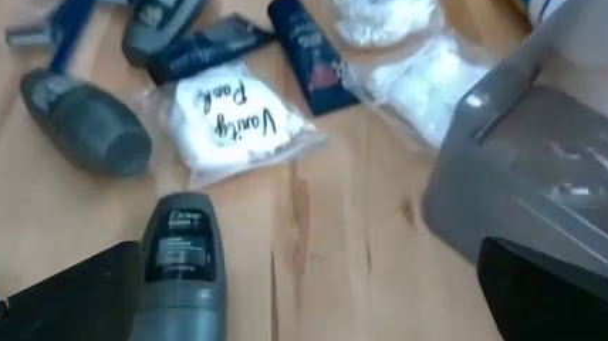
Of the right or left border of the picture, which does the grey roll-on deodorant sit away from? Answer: Right.
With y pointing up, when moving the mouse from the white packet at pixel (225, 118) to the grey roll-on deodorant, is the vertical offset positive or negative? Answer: Negative.
